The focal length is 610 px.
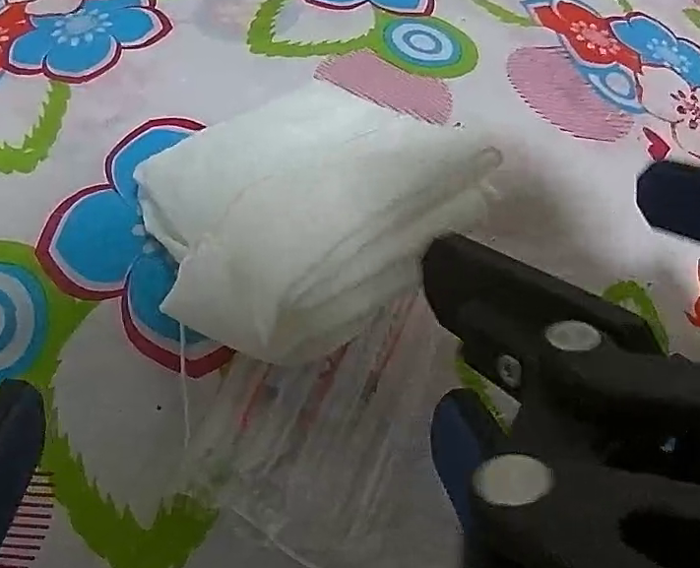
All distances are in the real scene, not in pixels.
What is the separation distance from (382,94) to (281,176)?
104 millimetres

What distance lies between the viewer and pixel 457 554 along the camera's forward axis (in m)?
0.135

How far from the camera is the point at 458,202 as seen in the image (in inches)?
5.32

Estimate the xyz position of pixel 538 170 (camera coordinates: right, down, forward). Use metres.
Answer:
(0.069, -0.039, 0.211)

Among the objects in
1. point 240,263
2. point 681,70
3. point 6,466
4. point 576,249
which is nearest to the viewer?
point 6,466

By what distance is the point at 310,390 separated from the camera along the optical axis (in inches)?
6.04

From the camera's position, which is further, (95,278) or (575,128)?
(575,128)

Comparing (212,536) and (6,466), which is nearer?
(6,466)

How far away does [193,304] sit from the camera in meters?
0.132

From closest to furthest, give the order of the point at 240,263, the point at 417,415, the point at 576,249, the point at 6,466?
the point at 6,466 → the point at 240,263 → the point at 417,415 → the point at 576,249

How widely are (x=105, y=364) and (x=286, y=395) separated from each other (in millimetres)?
47

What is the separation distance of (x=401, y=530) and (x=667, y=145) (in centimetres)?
19.4

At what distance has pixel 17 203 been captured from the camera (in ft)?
0.563

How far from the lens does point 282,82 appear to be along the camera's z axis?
21.9cm

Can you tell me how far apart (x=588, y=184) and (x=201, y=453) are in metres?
0.162

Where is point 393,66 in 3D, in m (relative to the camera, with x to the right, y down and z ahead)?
(0.019, -0.086, 0.234)

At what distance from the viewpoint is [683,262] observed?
0.197 metres

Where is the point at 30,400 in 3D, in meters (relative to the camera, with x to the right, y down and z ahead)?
(-0.052, 0.021, 0.090)

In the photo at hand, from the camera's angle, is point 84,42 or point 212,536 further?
point 84,42

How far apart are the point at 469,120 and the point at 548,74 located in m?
0.059

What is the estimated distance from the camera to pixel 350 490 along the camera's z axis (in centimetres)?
14.1

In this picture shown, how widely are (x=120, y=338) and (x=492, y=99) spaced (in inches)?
6.56

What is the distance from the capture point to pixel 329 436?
14.7 cm
